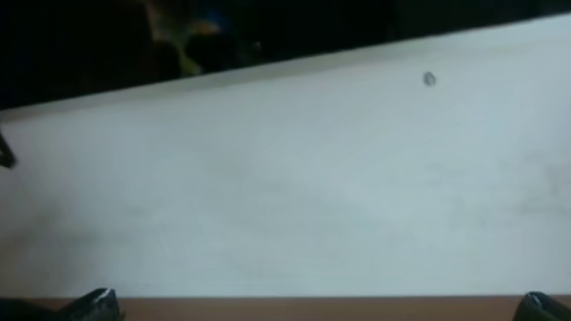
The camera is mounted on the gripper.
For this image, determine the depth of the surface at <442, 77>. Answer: The surface at <442, 77> sits 568 mm from the camera.
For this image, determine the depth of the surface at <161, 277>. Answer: The surface at <161, 277> sits 798 mm from the camera.
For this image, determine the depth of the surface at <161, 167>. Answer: The surface at <161, 167> sits 747 mm from the camera.
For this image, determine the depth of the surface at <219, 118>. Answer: The surface at <219, 118> sits 692 mm from the camera.
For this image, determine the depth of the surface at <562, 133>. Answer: The surface at <562, 133> sits 531 mm from the camera.
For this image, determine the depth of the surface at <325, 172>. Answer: The surface at <325, 172> sits 651 mm from the camera.
